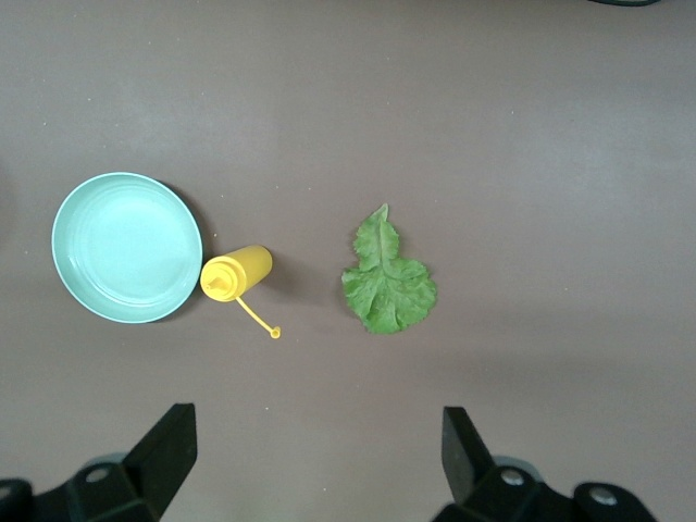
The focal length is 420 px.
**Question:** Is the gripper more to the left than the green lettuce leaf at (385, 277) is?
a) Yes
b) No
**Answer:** a

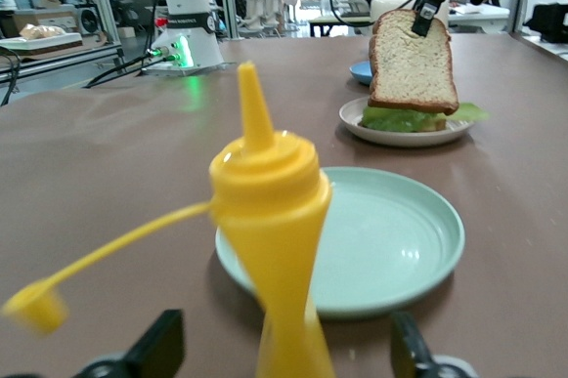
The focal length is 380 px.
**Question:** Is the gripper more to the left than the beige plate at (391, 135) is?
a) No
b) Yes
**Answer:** b

